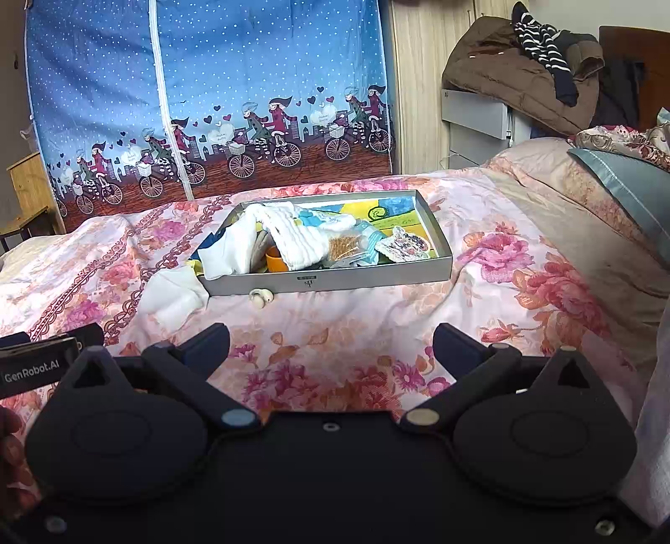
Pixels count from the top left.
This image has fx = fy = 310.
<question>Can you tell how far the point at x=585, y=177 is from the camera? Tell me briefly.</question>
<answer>22.5 inches or so.</answer>
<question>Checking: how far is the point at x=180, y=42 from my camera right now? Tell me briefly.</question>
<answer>29.7 inches.</answer>
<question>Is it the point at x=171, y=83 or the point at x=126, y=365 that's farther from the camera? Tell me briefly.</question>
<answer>The point at x=171, y=83, by depth.</answer>
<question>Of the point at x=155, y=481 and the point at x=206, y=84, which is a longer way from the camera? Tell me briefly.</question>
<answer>Looks like the point at x=206, y=84.</answer>
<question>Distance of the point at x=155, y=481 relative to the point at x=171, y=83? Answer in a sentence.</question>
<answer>My estimate is 46.4 inches.</answer>
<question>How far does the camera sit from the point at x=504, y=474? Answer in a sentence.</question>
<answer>The point at x=504, y=474 sits about 1.6 inches away.</answer>
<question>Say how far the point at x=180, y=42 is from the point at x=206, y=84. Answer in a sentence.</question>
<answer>I get 8.1 inches.</answer>
